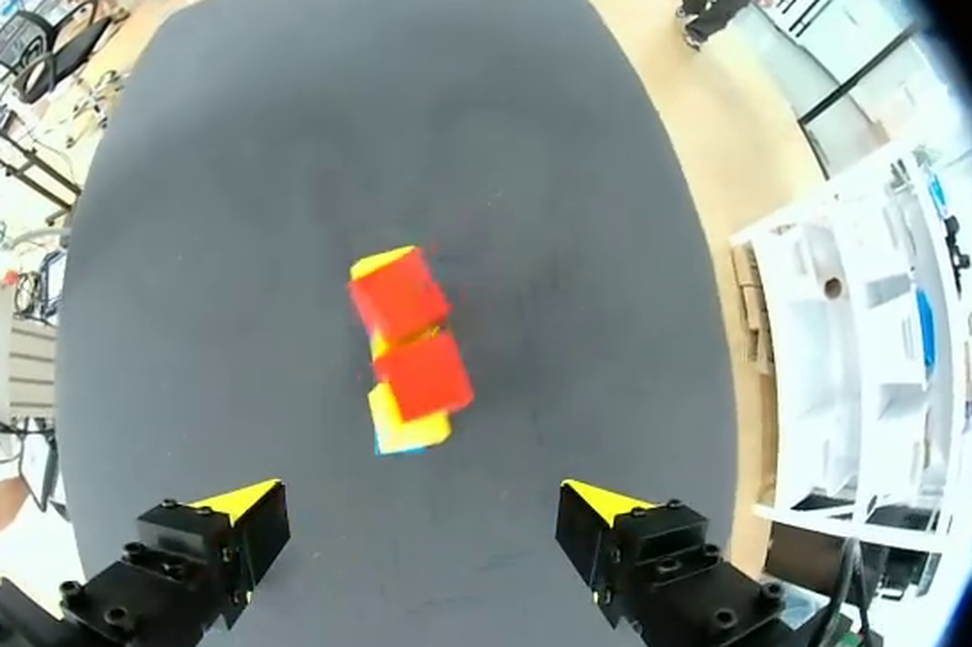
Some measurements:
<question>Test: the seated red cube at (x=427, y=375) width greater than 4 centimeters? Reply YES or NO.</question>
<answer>NO</answer>
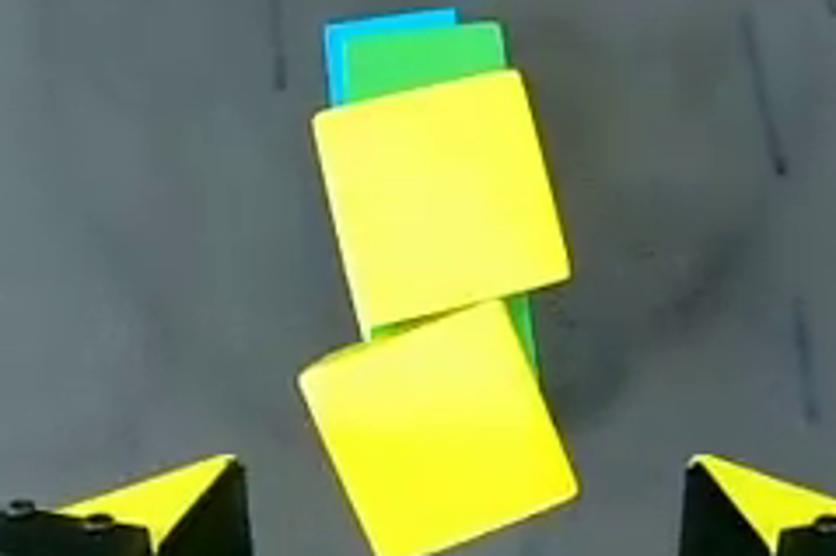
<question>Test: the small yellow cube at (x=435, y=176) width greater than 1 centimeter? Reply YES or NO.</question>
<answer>YES</answer>
